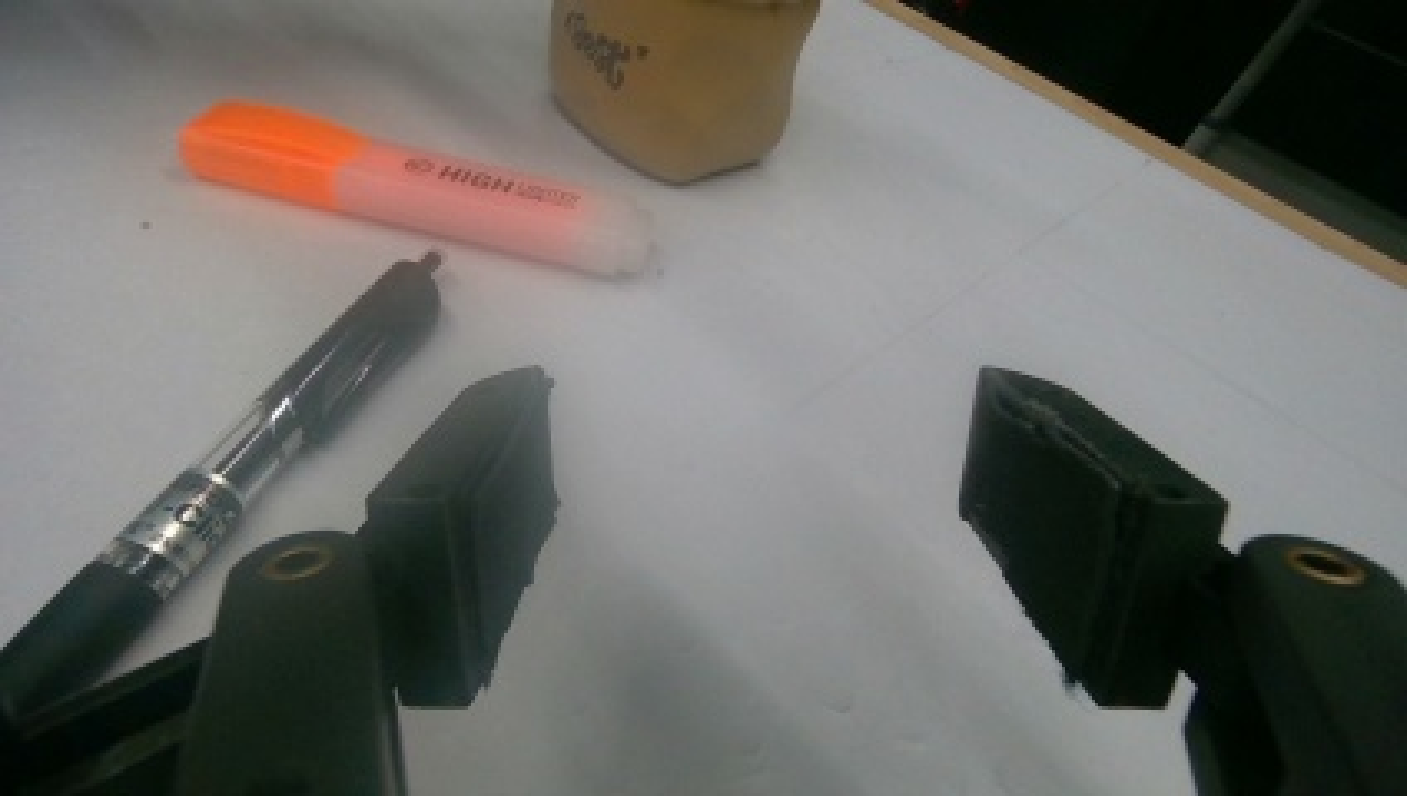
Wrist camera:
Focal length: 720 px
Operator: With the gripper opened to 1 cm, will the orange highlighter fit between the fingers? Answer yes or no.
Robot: No.
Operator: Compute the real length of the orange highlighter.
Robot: 11.9 cm.
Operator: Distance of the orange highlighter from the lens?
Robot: 18.1 cm.
